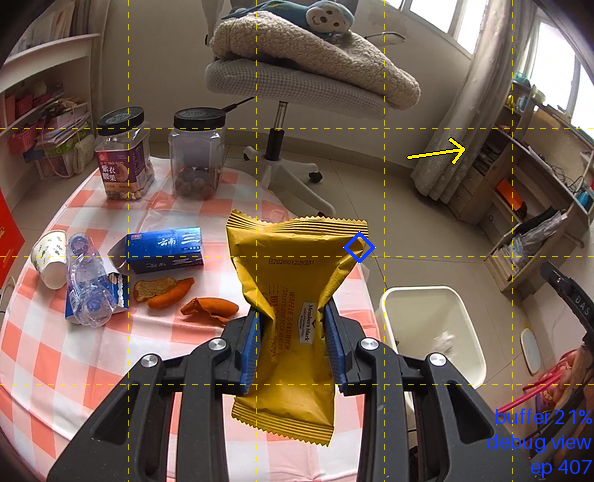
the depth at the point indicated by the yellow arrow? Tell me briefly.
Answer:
I'd say 96.7 cm.
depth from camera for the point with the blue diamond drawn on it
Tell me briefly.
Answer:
I'd say 11.3 cm.
